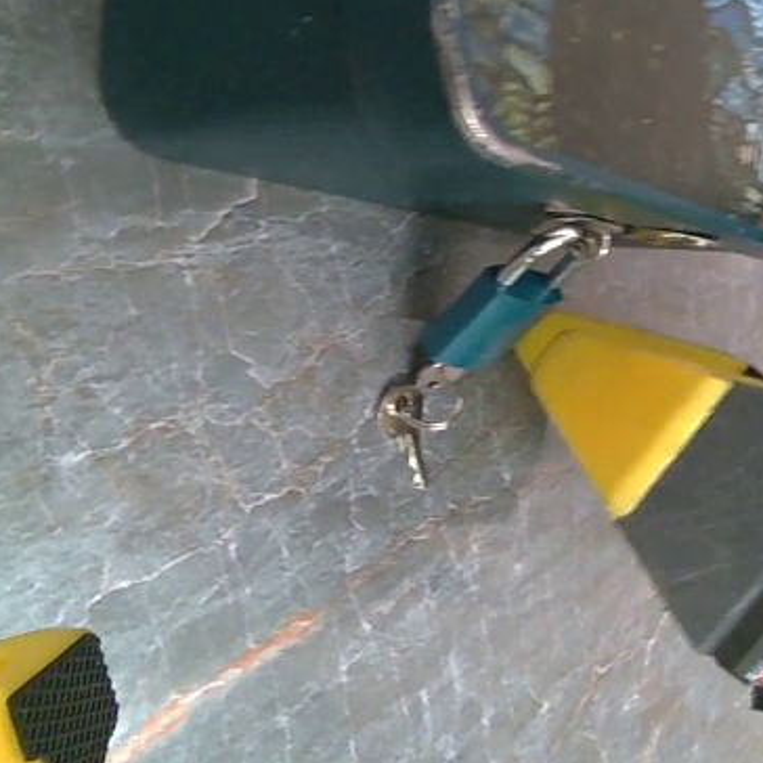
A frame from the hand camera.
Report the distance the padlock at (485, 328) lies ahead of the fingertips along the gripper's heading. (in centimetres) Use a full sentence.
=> Only counting the approach direction, the padlock at (485, 328) is forward of the fingertip plane by 10.3 cm.
